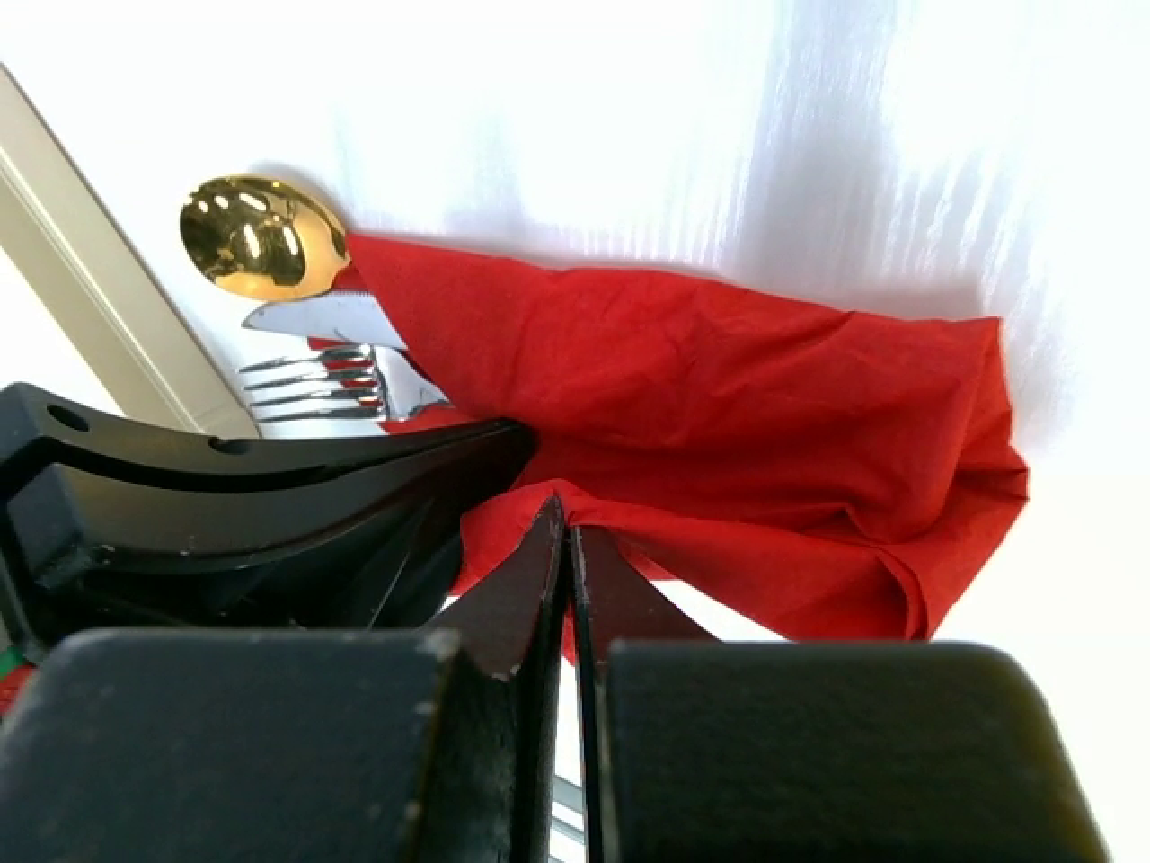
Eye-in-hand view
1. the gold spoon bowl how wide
roughly 1.9 in
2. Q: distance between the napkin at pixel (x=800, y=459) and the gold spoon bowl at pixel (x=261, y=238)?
Roughly 6.5 in in a straight line.
